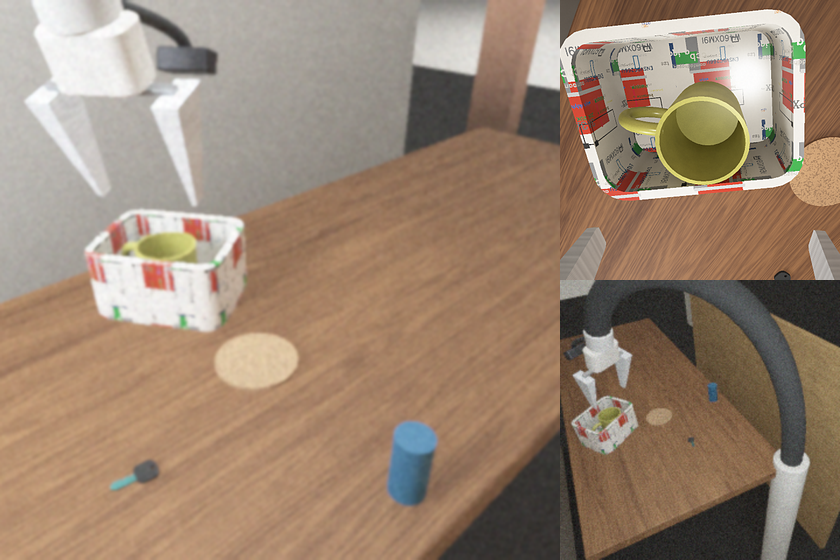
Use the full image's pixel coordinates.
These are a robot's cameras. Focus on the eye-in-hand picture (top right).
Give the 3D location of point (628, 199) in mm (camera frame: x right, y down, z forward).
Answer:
(-56, 46, 203)

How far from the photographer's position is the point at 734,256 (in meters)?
0.321

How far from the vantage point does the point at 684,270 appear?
0.334 m

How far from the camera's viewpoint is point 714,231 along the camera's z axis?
12.16 inches

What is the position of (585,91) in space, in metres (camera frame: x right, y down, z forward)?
(-0.079, -0.034, 0.184)

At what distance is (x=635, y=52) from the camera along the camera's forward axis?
9.42 inches

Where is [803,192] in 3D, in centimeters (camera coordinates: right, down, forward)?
(11.8, 6.0, 27.7)

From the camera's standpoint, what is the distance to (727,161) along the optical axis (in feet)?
0.683

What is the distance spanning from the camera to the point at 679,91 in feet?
0.817

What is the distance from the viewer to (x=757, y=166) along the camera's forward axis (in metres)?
0.209

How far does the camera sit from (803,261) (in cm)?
31.7

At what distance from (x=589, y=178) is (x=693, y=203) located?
119 millimetres

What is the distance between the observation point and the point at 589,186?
11.73 inches
